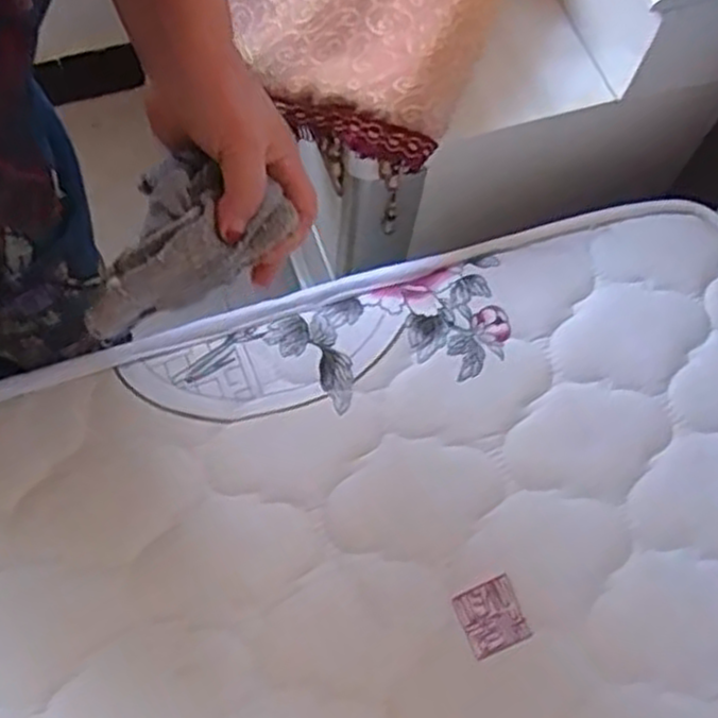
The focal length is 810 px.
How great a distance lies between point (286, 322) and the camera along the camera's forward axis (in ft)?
2.286

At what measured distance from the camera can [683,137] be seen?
813mm

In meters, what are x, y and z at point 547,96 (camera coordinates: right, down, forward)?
(0.195, -0.273, 0.832)

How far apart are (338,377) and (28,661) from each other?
0.308m

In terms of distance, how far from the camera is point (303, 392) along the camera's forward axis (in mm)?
673

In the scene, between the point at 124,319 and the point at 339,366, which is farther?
the point at 339,366

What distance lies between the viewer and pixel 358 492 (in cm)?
64.0

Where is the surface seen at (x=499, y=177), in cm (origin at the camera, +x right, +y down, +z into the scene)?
(16.6, -21.4, 95.1)

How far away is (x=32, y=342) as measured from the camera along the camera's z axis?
745 millimetres

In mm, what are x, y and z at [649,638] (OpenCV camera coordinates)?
(209, 200, 610)

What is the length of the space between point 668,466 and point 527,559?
0.466 ft

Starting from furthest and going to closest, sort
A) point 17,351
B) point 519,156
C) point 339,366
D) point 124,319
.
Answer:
1. point 519,156
2. point 17,351
3. point 339,366
4. point 124,319

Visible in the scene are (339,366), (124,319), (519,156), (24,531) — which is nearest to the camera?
(124,319)

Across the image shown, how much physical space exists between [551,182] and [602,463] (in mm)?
384

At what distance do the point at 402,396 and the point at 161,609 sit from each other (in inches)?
9.70

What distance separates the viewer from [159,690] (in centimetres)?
57.1

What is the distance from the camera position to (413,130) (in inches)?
25.52

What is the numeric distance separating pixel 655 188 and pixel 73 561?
2.176ft

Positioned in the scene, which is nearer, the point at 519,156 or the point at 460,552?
the point at 460,552

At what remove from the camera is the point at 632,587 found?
62.5cm

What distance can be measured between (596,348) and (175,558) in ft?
1.263

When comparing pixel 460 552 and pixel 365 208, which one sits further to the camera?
pixel 365 208

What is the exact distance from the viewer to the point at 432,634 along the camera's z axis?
601mm
